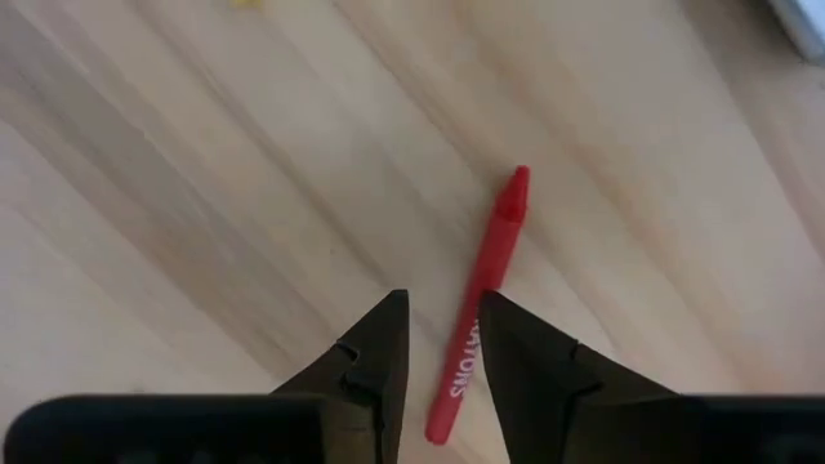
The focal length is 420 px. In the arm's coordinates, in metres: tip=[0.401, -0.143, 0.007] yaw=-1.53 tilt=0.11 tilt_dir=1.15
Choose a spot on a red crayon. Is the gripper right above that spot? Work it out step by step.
Red crayon: pixel (505, 223)
Spot straight below the gripper: (449, 293)
Offset right in the image ~ 0.014 m
Offset up in the image ~ 0.021 m
Image right, in the arm's axes = (cos(yaw), sin(yaw)) = (cos(-1.53), sin(-1.53)) = (0.041, -0.999)
Image up, in the arm's axes = (-sin(yaw), cos(yaw)) = (0.999, 0.041)
Move = offset right * image right + offset up * image up = 0.014 * (0.041, -0.999) + 0.021 * (0.999, 0.041) = (0.022, -0.013) m
Goal = tip + move = (0.401, -0.143) + (0.022, -0.013) = (0.423, -0.156) m
Length of the move = sqrt(0.022**2 + (-0.013)**2) = 0.026 m
Lined up (within 0.02 m)? 0.026 >= 0.02, so no
